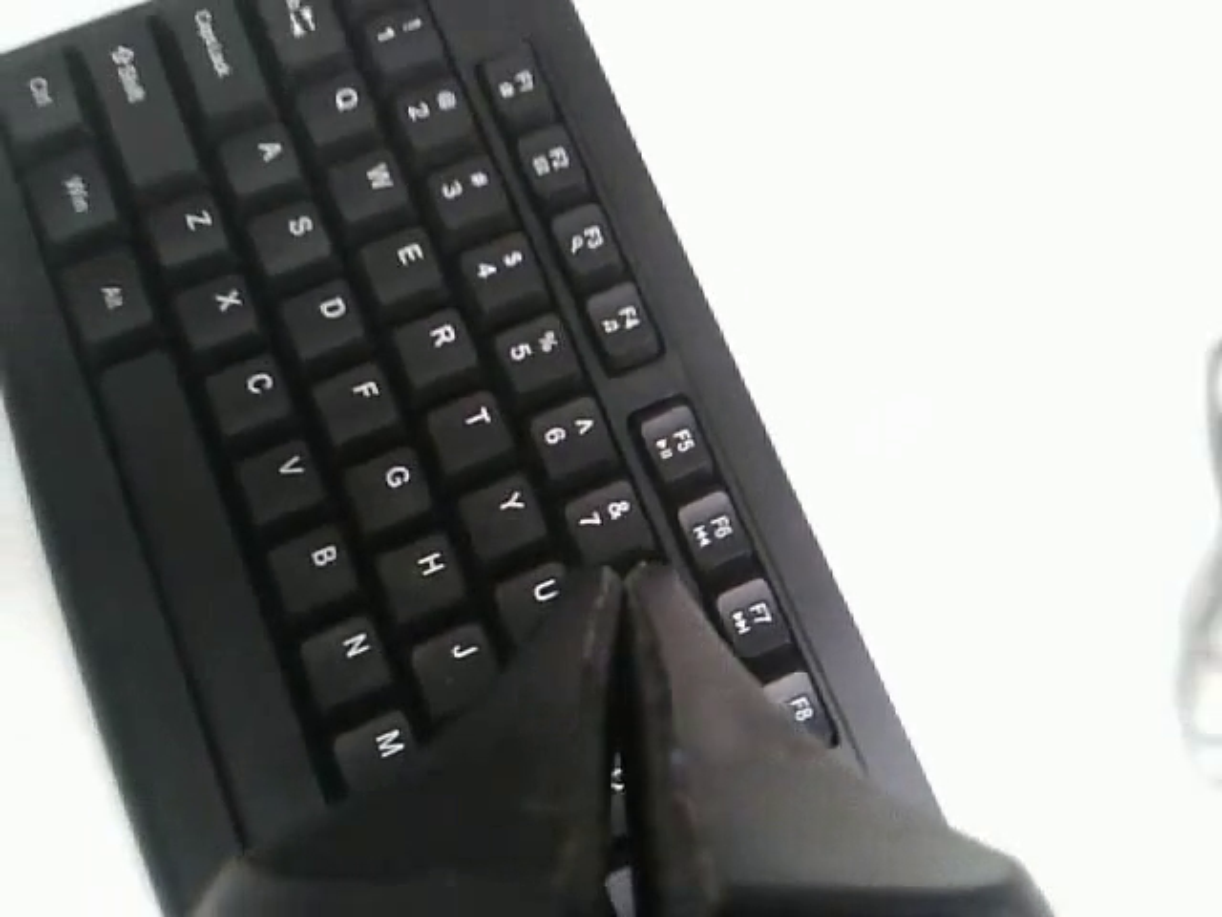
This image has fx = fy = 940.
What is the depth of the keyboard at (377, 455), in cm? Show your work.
True span ~ 14.3 cm
Edge pixels: (50, 559), (724, 346)
Span in pixels = sqrt((724 - 50)**2 + (559 - 346)**2) = 707 px
Depth = focal length * true span / span in pixels = 940 * 14.3 / 707 = 19.0 cm
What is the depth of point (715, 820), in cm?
6.1
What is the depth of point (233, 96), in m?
0.20
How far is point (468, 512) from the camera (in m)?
0.19
